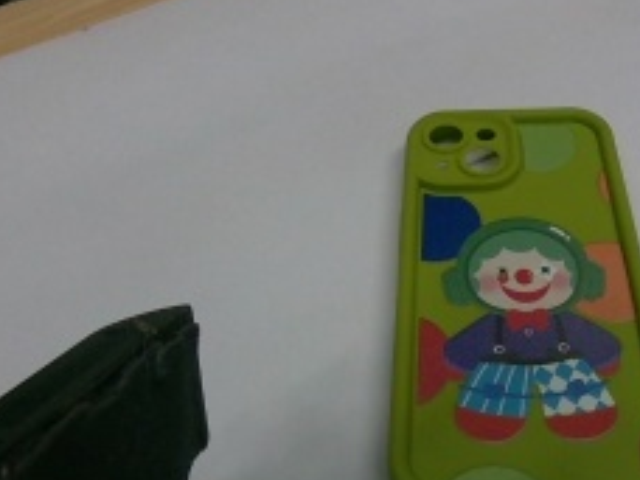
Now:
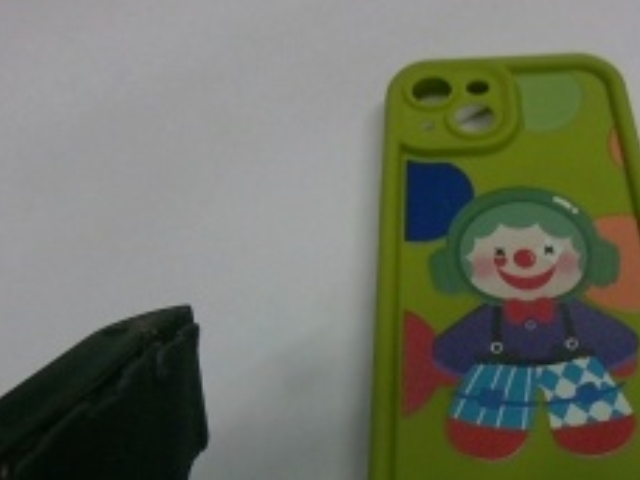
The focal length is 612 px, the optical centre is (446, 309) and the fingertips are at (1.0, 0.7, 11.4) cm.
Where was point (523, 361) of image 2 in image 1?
[521, 361]
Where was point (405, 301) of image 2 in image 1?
[421, 310]
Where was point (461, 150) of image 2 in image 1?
[471, 186]
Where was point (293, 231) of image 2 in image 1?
[322, 253]
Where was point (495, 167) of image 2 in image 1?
[500, 200]
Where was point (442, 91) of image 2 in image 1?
[454, 137]
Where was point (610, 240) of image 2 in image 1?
[598, 262]
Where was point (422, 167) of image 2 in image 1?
[437, 199]
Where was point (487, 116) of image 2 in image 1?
[493, 159]
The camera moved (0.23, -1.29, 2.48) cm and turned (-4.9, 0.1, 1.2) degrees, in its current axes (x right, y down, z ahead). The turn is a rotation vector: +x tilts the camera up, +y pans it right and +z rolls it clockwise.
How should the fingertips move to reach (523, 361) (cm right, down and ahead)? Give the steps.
Same point in image 1: (521, 361)
Lens distortion: small
Corrected for the turn = (521, 361) rotated by (4.9, -0.1, -1.2) degrees = (520, 307)
Parallax in y = 307 - 361 = -54 px
Pixels from centre = 307 - 309 = -2 px
Depth = (focal length × move down - pixels from centre × move ahead) / parallax = (612 × (-1.29) - (-2) × 2.48) / (-54) = (-789.48 - (-4.96)) / (-54) = -784.52 / (-54) = 14.5 cm
Right of the camera = (x - centre x) × depth / focal length = (523 - 446) × 14.5 / 612 = 1.8 cm
Down from the camera = (y - centre y) × depth / focal length = (361 - 309) × 14.5 / 612 = 1.2 cm
Offset = (right, down, depth) - fingertips = (1.8, 1.2, 14.5) - (1.0, 0.7, 11.4) = (0.8, 0.5, 3.1) cm
Between the fingers? no
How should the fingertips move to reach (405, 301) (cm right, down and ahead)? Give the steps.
Same point in image 1: (421, 310)
Lens distortion: small
Corrected for the turn = (421, 310) rotated by (4.9, -0.1, -1.2) degrees = (419, 258)
Parallax in y = 258 - 301 = -43 px
Pixels from centre = 258 - 309 = -51 px
Depth = (focal length × move down - pixels from centre × move ahead) / parallax = (612 × (-1.29) - (-51) × 2.48) / (-43) = (-789.48 - (-126.48)) / (-43) = -663 / (-43) = 15.4 cm
Right of the camera = (x - centre x) × depth / focal length = (405 - 446) × 15.4 / 612 = -1.0 cm
Down from the camera = (y - centre y) × depth / focal length = (301 - 309) × 15.4 / 612 = -0.2 cm
Offset = (right, down, depth) - fingertips = (-1.0, -0.2, 15.4) - (1.0, 0.7, 11.4) = (-2.0, -0.9, 4.0) cm
Between the fingers? no
